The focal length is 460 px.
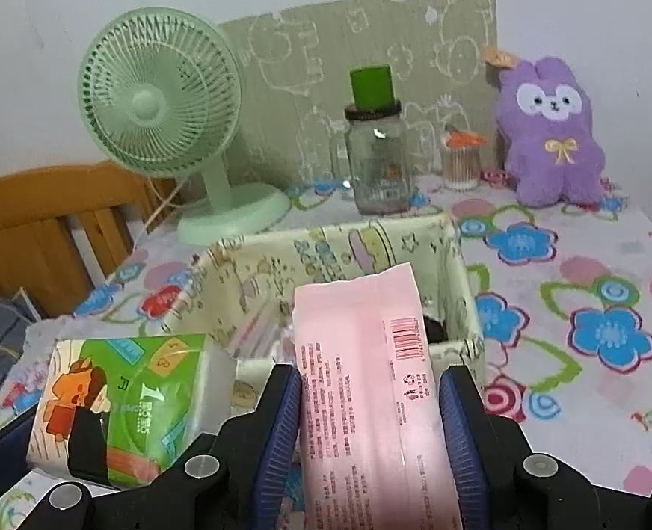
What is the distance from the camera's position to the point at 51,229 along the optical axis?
868mm

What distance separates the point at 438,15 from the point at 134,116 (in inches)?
17.08

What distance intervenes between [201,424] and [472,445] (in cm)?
8.3

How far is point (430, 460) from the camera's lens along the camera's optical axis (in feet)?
0.343

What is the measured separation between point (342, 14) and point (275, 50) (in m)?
0.116

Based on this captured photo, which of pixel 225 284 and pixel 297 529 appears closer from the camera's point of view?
pixel 297 529

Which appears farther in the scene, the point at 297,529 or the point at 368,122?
the point at 368,122

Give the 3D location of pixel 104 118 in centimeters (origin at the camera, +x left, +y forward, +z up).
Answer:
(28.1, 51.1, 18.1)

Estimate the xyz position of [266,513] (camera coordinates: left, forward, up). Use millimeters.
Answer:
(12, 77, -46)

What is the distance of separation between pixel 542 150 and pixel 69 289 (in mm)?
987

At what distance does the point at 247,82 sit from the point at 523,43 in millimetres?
426

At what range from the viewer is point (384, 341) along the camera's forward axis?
128mm

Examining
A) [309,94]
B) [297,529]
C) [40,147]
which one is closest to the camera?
[297,529]

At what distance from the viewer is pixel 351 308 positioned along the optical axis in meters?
0.137

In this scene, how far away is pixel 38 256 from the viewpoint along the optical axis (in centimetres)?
91.4

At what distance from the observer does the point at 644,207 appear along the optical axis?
650 millimetres

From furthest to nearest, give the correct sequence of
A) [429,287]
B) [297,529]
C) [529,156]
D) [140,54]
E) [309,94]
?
[309,94]
[529,156]
[140,54]
[429,287]
[297,529]

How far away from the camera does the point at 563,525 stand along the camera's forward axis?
0.058m

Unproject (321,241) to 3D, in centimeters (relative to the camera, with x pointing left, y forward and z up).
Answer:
(0.3, 36.4, 1.8)

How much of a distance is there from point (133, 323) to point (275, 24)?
46.9 centimetres

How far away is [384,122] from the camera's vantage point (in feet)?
1.776

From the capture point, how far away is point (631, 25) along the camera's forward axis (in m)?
0.511

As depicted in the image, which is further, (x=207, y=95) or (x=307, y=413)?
(x=207, y=95)
